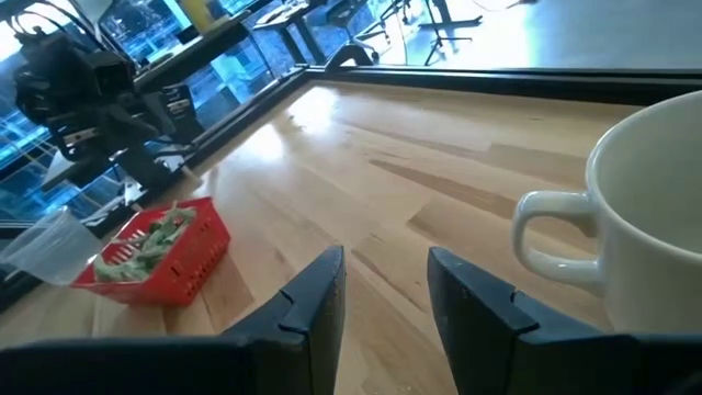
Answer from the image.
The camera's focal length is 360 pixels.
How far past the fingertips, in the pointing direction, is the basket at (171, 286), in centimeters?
18.6 cm
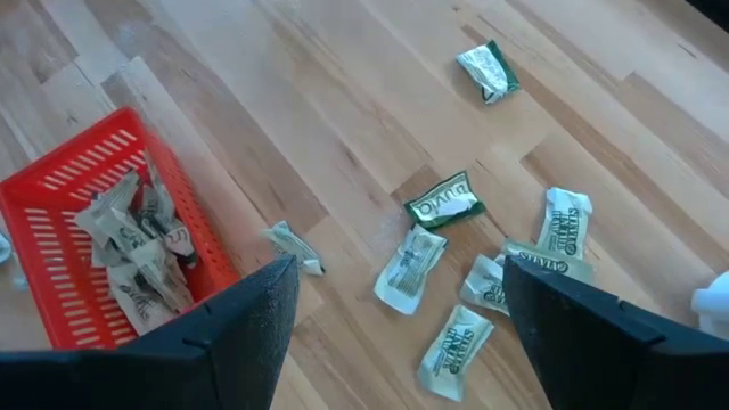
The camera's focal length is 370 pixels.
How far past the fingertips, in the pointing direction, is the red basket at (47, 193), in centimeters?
16.6 cm
